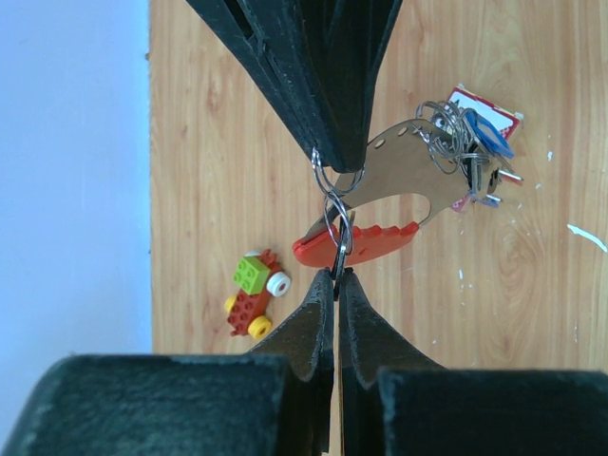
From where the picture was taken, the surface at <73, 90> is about 24.0 inches away.
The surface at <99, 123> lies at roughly 25.1 inches from the camera.
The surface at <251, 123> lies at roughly 20.9 inches from the camera.
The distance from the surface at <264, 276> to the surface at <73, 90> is 15.8 inches.
